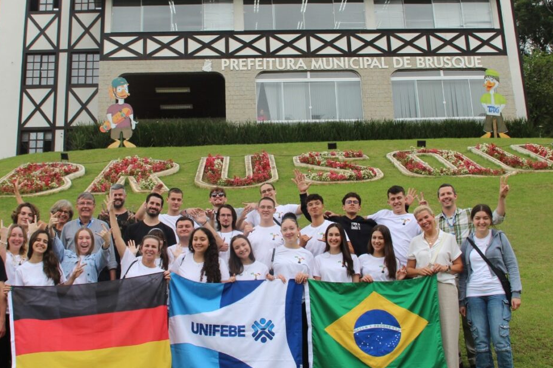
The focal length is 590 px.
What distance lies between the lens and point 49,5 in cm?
2966

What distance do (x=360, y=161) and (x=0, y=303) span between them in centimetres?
1370

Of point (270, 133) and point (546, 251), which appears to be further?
point (270, 133)

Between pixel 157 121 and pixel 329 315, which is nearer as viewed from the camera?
pixel 329 315

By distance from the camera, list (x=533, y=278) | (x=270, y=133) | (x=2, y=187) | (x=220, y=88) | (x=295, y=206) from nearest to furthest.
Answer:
(x=295, y=206) → (x=533, y=278) → (x=2, y=187) → (x=270, y=133) → (x=220, y=88)

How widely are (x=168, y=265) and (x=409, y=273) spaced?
2.76 metres

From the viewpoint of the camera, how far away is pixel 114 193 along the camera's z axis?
770cm

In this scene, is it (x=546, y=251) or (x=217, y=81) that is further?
(x=217, y=81)

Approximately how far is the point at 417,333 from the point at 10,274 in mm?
4591

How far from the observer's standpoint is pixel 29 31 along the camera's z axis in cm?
2938

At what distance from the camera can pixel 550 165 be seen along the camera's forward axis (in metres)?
17.5

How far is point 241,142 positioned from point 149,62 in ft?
20.5

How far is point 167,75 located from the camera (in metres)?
27.6

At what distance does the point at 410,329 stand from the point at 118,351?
10.5ft

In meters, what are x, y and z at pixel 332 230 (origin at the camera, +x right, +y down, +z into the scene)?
(0.63, 0.53, 6.68)

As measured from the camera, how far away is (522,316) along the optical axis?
8.63 m

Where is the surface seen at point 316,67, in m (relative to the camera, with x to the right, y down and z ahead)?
(1.87, -5.45, 27.35)

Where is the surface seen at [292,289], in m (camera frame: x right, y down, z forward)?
(0.18, 1.19, 6.66)

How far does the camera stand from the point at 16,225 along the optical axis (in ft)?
22.1

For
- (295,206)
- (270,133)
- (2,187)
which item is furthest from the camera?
(270,133)

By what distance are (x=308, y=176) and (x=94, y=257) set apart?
10.5 metres

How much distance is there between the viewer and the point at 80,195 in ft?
24.8

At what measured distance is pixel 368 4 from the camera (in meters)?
28.4
